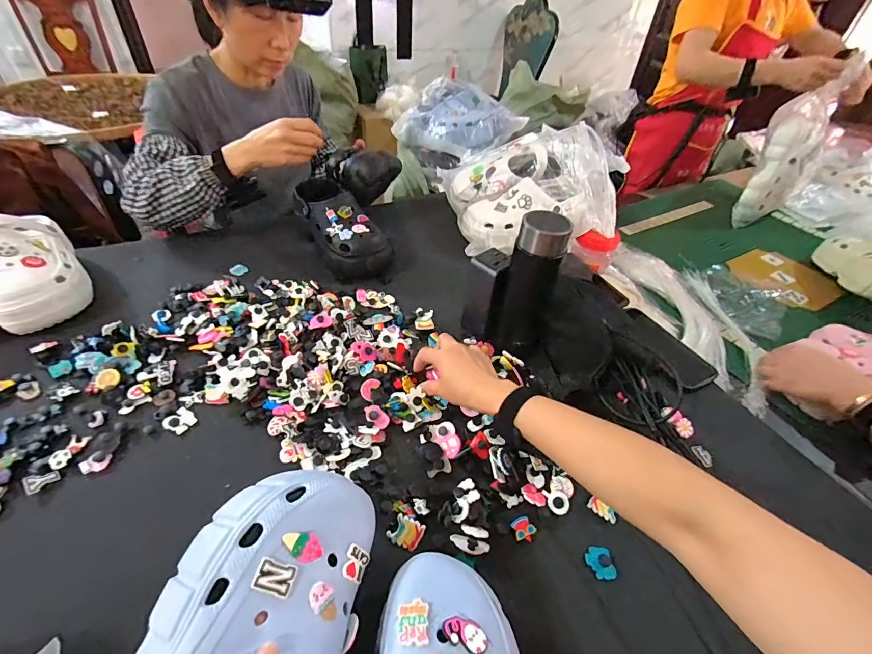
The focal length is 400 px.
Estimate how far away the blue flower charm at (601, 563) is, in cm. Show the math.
Endpoints: (601, 546), (601, 581)
Physical size ≈ 3.4 cm
Apparent size = 581 − 546 = 35 px
Depth = focal length × physical size ÷ apparent size = 400 × 3.4 ÷ 35 = 38.9 cm
